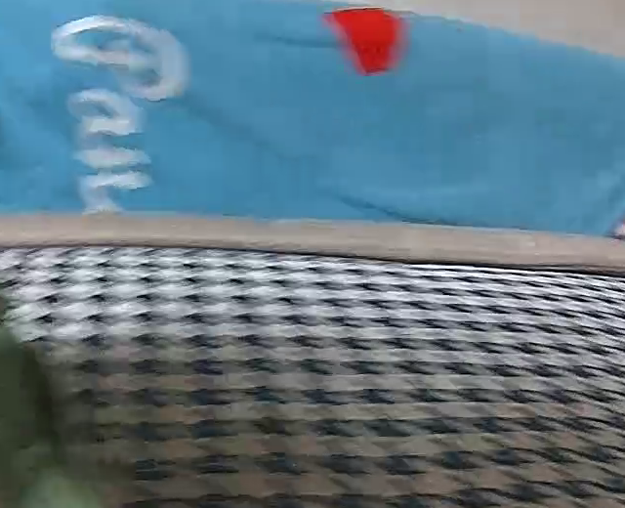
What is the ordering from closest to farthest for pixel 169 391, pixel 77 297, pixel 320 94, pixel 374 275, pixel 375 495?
pixel 375 495, pixel 169 391, pixel 77 297, pixel 374 275, pixel 320 94

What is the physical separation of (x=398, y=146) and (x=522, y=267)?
122mm

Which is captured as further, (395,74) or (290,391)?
(395,74)

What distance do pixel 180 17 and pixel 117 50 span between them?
49 millimetres

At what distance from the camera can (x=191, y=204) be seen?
48.2cm

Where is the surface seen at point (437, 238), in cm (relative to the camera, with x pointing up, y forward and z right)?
(1.3, 51.3, 8.7)

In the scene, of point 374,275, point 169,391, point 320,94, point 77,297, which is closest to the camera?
point 169,391

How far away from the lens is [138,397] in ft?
0.97

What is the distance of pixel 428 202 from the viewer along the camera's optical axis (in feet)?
1.72

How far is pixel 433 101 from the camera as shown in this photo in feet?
1.73

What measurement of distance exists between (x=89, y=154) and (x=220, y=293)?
0.14 m

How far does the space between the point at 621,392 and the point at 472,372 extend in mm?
89

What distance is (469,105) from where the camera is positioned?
536 mm

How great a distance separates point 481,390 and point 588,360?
89 mm

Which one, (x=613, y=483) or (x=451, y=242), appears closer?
(x=613, y=483)

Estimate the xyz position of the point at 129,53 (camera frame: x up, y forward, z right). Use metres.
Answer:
(0.137, 0.467, -0.114)

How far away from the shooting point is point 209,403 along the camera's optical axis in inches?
11.79

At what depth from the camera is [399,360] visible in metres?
0.35

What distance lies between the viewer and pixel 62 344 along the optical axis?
326 mm

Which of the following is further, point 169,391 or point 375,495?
point 169,391

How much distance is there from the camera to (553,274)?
0.51 meters

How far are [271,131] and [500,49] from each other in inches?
7.83

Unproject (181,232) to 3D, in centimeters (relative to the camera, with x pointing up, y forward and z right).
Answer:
(1.5, 46.2, -8.2)
